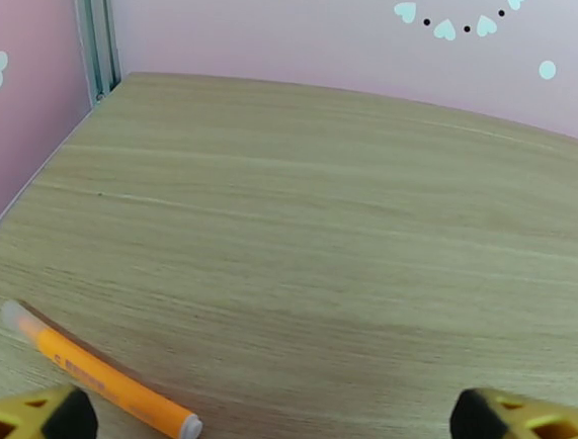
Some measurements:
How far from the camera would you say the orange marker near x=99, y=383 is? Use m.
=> 0.179 m.
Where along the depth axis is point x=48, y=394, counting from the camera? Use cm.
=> 7.8 cm.
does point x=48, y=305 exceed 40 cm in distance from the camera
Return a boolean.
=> False
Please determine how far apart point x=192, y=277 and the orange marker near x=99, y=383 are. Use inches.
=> 3.4 in.
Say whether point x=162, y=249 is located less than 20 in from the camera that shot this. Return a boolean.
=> True
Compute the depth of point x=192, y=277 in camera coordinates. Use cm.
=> 24.4 cm.
